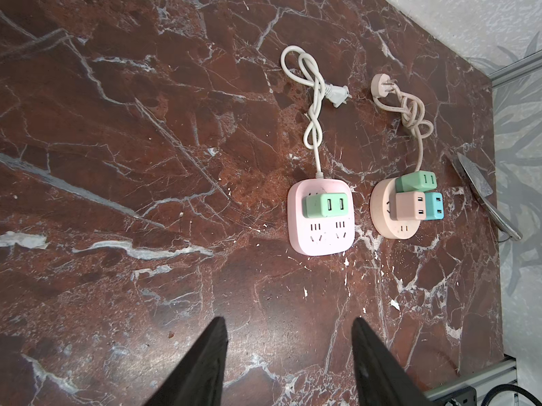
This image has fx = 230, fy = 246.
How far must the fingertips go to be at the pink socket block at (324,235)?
0.222 metres
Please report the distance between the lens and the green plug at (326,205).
0.262 metres
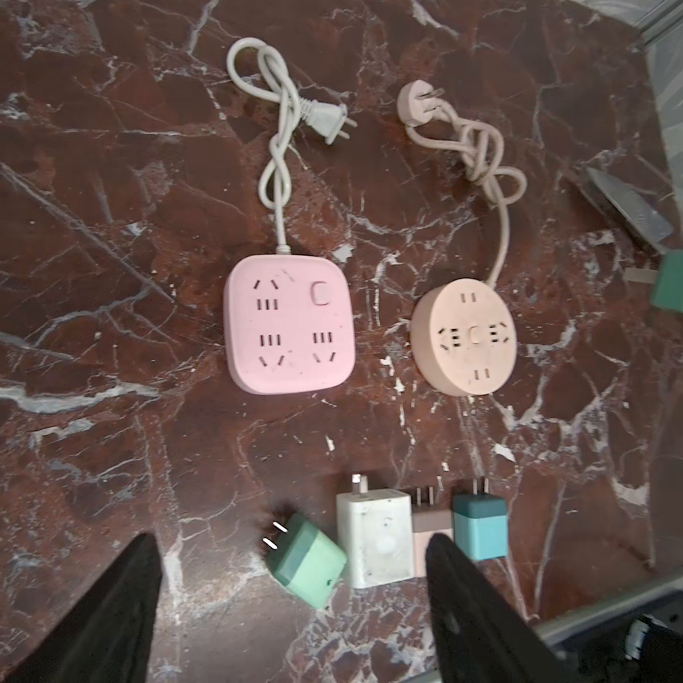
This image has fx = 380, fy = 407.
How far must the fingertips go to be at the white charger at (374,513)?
0.214 metres
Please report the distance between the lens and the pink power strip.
0.285 metres
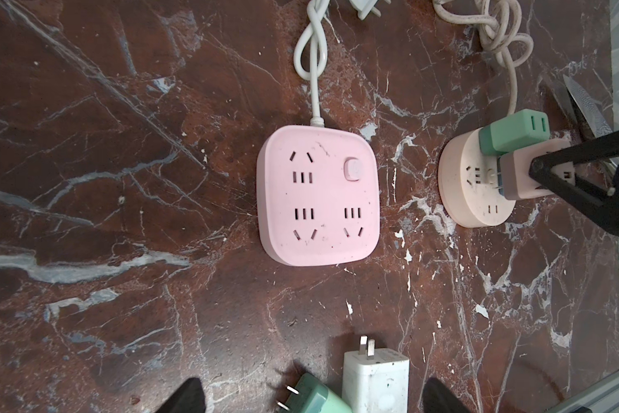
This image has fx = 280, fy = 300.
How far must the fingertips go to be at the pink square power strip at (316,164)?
0.154 metres
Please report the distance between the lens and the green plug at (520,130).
0.259 metres
